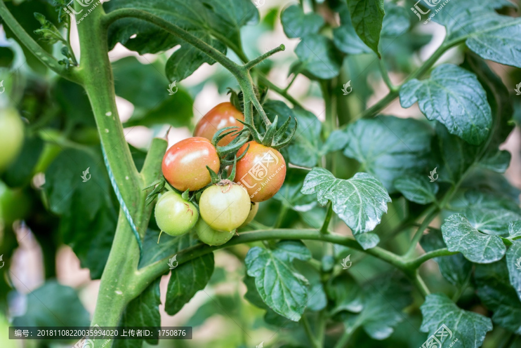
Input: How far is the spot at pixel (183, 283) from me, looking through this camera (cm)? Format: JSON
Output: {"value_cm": 34.6}
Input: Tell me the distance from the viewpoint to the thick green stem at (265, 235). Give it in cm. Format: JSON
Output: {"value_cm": 34.0}
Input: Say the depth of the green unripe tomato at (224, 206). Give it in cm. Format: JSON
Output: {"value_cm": 29.1}
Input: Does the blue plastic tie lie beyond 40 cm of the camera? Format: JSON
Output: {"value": false}
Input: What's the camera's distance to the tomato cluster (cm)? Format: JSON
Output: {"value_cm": 29.4}
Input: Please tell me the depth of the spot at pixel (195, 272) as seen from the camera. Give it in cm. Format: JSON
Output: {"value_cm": 34.8}
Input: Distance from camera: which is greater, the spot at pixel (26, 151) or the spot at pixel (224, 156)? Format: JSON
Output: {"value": "spot at pixel (26, 151)"}
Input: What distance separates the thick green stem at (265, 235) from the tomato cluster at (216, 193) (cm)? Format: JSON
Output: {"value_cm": 5.9}
